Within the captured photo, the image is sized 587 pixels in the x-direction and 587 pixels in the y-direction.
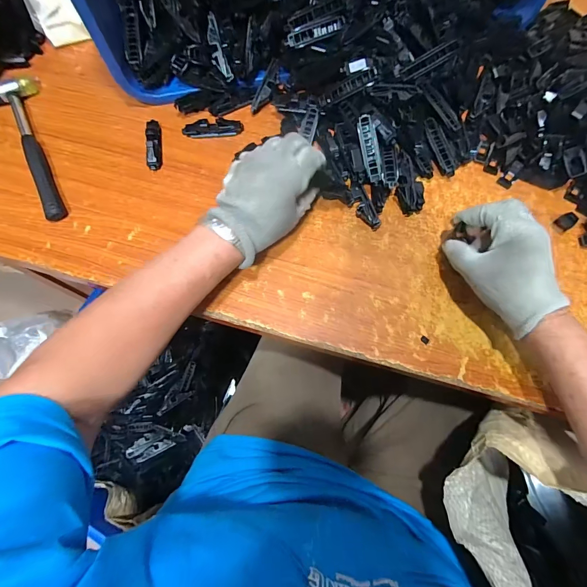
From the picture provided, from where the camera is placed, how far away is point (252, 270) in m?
0.40

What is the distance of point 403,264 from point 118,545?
36.2 cm

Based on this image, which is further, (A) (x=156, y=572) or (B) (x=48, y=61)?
(B) (x=48, y=61)

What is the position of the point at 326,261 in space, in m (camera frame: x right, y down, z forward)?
(0.040, -0.038, 0.406)

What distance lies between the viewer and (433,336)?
1.230ft

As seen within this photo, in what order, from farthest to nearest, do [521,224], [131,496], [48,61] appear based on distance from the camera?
[131,496], [48,61], [521,224]

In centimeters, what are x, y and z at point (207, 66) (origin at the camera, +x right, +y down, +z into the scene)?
(-11.8, -31.0, 45.8)

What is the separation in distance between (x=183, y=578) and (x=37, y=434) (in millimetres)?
128

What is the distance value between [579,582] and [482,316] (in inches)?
18.73

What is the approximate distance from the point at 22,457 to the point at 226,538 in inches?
5.77

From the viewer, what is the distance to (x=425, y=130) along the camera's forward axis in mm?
431

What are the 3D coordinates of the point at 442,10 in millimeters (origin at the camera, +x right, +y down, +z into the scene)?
(201, -381, 452)

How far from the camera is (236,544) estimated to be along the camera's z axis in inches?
9.64

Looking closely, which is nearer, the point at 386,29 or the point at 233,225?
the point at 233,225

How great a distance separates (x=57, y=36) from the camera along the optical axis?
1.667 feet

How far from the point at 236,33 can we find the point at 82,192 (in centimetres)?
29.3

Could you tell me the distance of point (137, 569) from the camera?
19.1 centimetres

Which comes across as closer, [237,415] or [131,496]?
[237,415]

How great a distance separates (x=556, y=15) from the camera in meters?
0.52

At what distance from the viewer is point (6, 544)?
155 mm

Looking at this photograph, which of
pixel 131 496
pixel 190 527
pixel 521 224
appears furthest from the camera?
pixel 131 496

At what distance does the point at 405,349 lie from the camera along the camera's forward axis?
37.1cm

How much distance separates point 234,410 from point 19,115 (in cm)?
51.2
